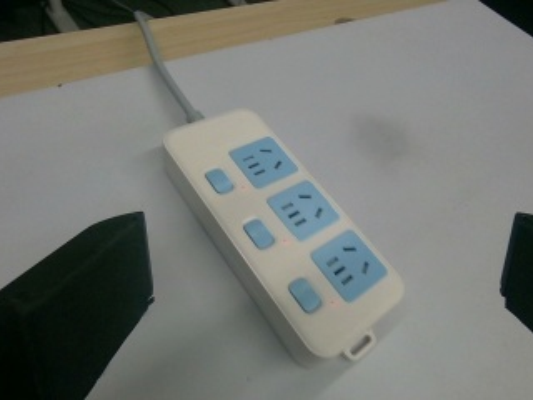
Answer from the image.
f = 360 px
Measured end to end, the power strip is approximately 17.4 cm.
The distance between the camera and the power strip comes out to 19.2 cm.
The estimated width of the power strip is 7.2 cm.
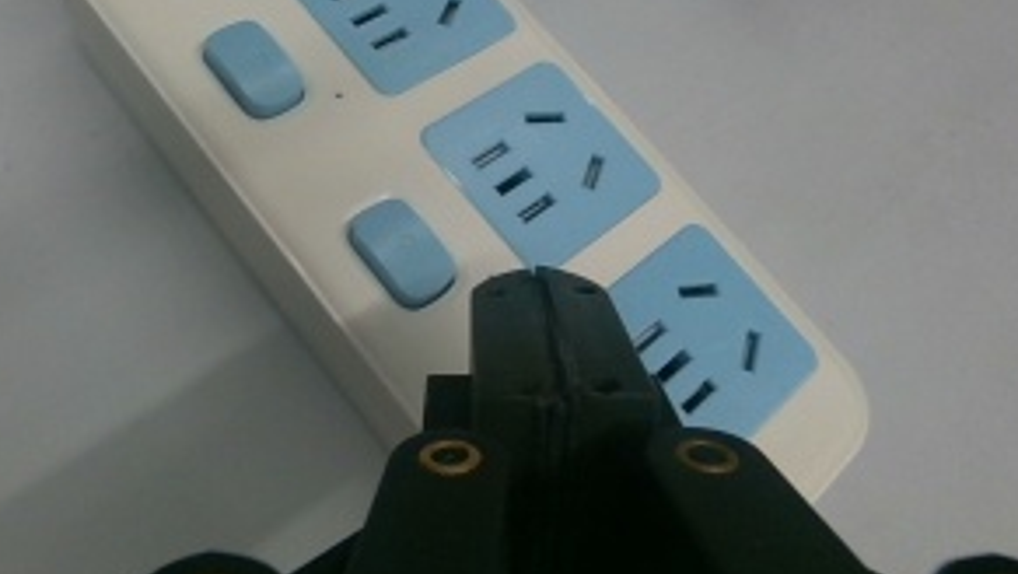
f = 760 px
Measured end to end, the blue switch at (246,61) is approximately 1.9 cm.
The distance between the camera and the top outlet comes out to 14.3 cm.
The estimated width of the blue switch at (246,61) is 1.2 cm.
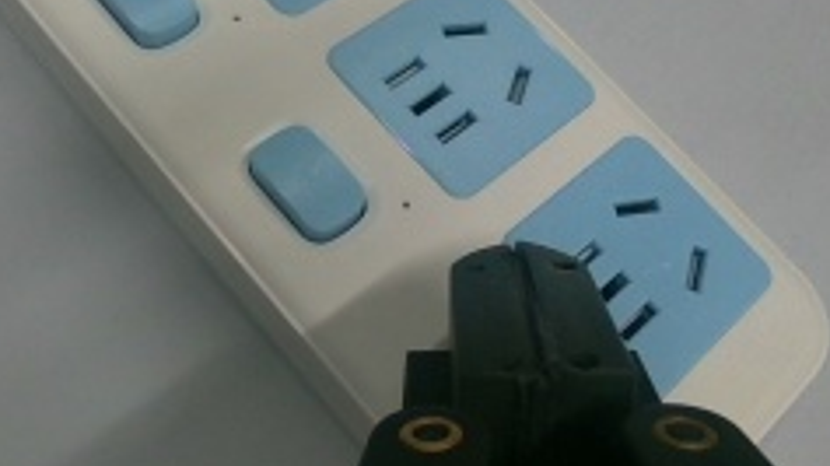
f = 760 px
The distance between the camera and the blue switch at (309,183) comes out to 11.4 cm.
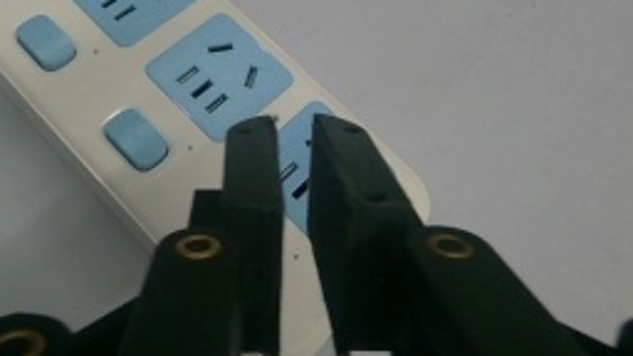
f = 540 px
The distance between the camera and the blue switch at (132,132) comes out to 15.1 cm.
